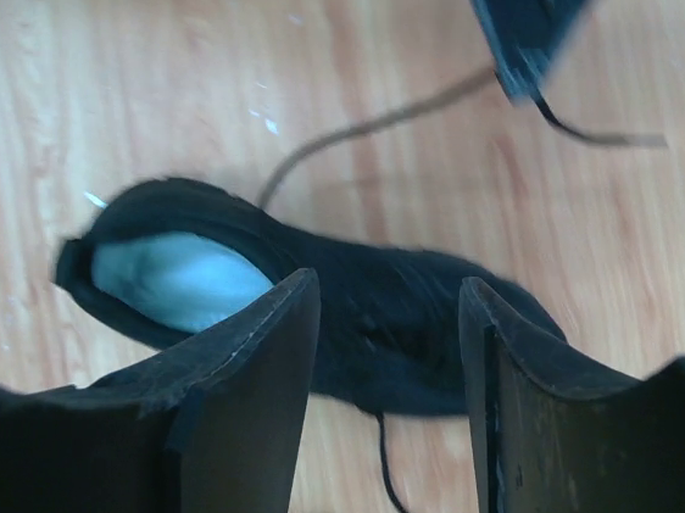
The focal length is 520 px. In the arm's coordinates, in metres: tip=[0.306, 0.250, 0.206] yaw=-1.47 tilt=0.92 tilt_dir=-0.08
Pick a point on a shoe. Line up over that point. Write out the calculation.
Shoe: at (384, 297)
Spot straight below the gripper: (350, 264)
Gap right in the image ~ 0.016 m
Gap up in the image ~ -0.017 m
Image right, in the arm's axes = (cos(yaw), sin(yaw)) = (cos(-1.47), sin(-1.47)) = (0.101, -0.995)
Image up, in the arm's axes = (-sin(yaw), cos(yaw)) = (0.995, 0.101)
Move = gap right * image right + gap up * image up = 0.016 * (0.101, -0.995) + (-0.017) * (0.995, 0.101) = (-0.015, -0.018) m
New position = tip + move = (0.306, 0.250) + (-0.015, -0.018) = (0.291, 0.232) m
Distance to move = sqrt((-0.015)**2 + (-0.018)**2) = 0.023 m
Lined up before moving (within 0.02 m)? 0.023 >= 0.02, so no
